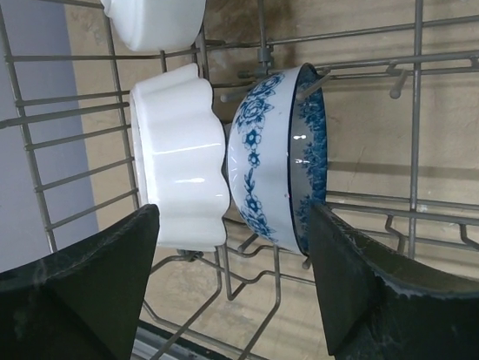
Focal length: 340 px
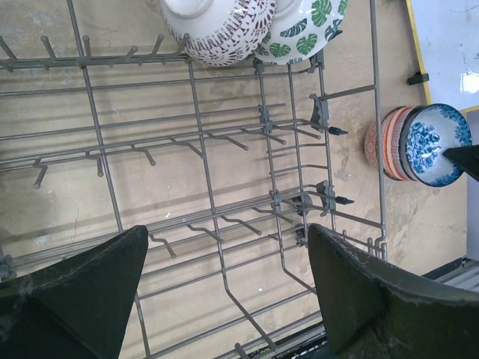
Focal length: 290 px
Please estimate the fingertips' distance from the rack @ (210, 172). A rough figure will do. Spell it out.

Two hundred forty-nine millimetres.

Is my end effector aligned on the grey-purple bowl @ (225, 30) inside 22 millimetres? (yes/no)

No.

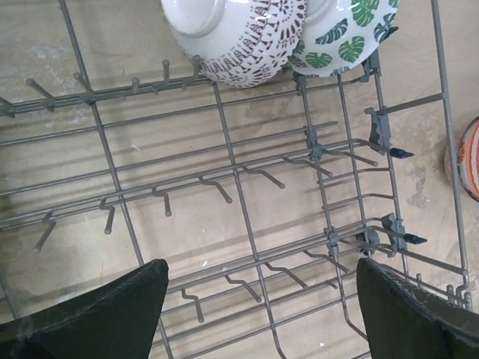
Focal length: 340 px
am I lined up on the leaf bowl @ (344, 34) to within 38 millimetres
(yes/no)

No.

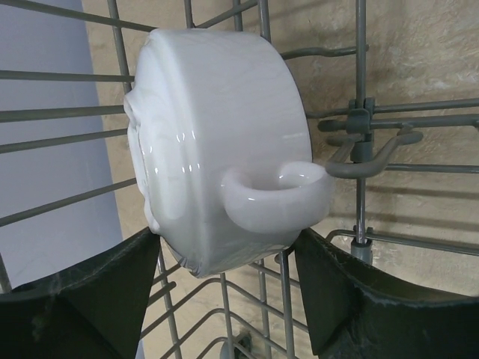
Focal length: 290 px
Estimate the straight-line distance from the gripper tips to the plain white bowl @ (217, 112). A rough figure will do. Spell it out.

Seventy-six millimetres.

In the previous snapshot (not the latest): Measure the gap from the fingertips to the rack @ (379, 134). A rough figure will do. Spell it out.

Two hundred thirty-two millimetres.

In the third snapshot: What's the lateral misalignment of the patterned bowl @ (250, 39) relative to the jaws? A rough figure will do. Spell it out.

Eleven millimetres left.

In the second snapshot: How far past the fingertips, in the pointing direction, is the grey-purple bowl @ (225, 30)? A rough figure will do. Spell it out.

One hundred seventy-seven millimetres.

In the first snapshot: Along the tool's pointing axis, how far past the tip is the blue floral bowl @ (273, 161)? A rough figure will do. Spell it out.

Twenty-six millimetres.

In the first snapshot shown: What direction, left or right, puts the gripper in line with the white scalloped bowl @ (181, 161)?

Left.

